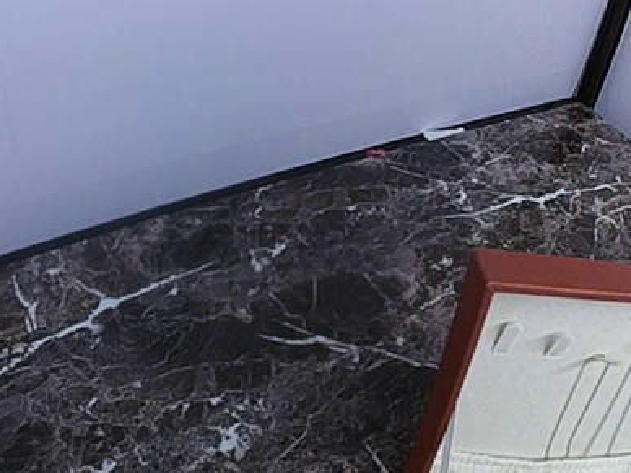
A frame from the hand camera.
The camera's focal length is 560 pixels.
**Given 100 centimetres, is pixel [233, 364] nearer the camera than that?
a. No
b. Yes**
b.

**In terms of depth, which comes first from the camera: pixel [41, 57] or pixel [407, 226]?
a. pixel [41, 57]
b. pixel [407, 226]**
a.

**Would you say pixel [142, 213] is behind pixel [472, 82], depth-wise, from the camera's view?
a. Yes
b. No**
b.

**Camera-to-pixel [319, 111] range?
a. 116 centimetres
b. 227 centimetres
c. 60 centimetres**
c.

